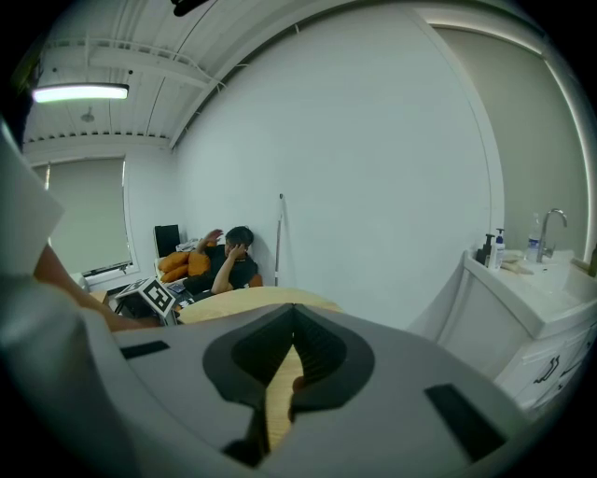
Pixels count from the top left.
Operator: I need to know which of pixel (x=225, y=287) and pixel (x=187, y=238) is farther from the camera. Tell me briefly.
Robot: Of pixel (x=225, y=287) and pixel (x=187, y=238), the one sitting further away is pixel (x=187, y=238).
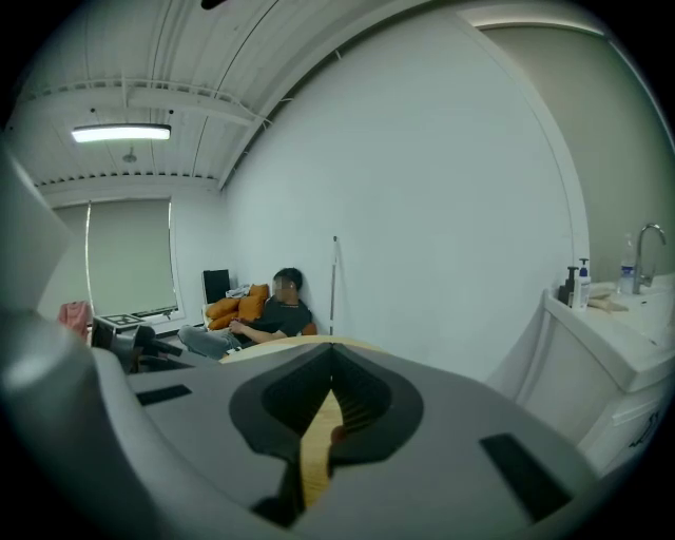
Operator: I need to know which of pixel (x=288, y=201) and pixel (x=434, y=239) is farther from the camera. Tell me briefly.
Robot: Of pixel (x=288, y=201) and pixel (x=434, y=239), the one sitting further away is pixel (x=288, y=201).
